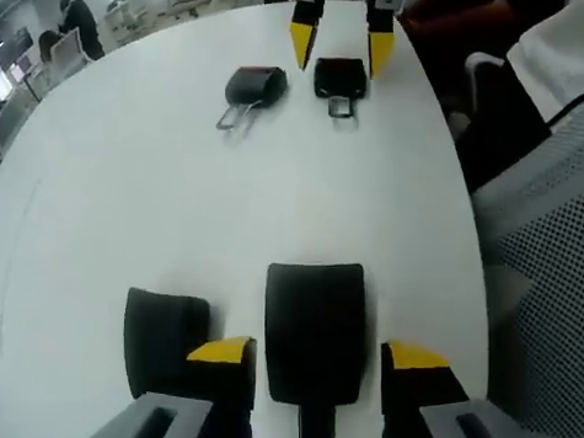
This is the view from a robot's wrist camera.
### Estimate the camera's range to the point at (x=143, y=354). Answer in a sentence.
I'd estimate 111 mm.

### Does the point at (x=421, y=197) lie beyond 300 mm of the camera?
no

### Depth reading at the point at (x=363, y=414)? Tell me briefly.
Maybe 111 mm.

